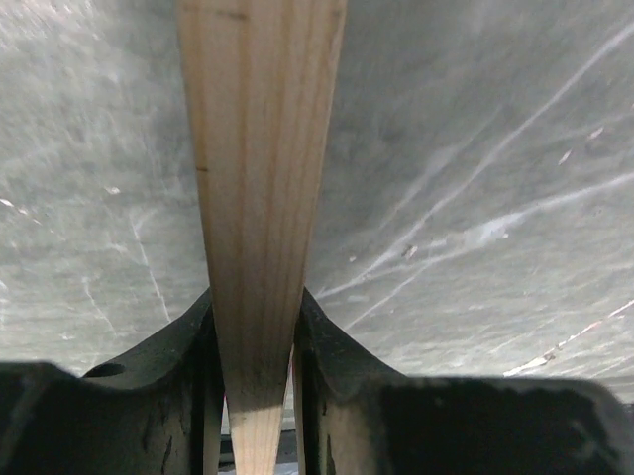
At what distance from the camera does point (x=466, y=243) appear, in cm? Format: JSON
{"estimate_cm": 15.0}
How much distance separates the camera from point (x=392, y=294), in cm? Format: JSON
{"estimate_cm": 17.2}
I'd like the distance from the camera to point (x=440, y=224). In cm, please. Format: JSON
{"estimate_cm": 13.8}
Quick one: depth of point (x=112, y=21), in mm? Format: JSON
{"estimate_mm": 71}
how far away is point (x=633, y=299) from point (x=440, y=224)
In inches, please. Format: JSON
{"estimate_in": 5.5}
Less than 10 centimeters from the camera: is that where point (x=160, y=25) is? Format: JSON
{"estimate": true}
